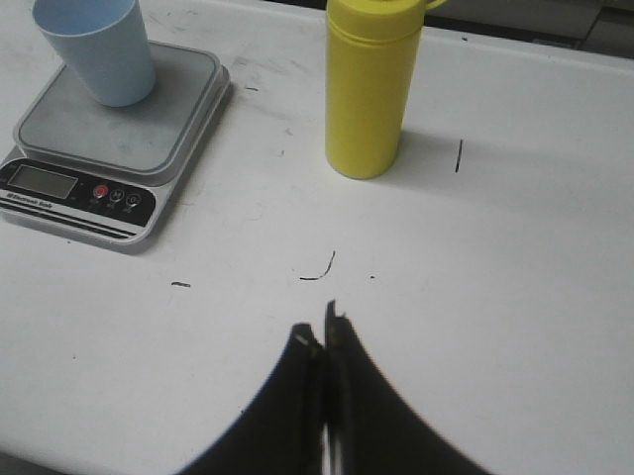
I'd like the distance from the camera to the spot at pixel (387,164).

16.7 inches.

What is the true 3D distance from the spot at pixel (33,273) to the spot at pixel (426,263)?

12.1 inches.

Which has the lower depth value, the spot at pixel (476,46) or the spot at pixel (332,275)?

The spot at pixel (332,275).

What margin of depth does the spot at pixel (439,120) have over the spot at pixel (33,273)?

3.1 inches.

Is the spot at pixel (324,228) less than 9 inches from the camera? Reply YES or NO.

NO.

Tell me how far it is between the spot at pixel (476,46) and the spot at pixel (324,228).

10.7 inches.

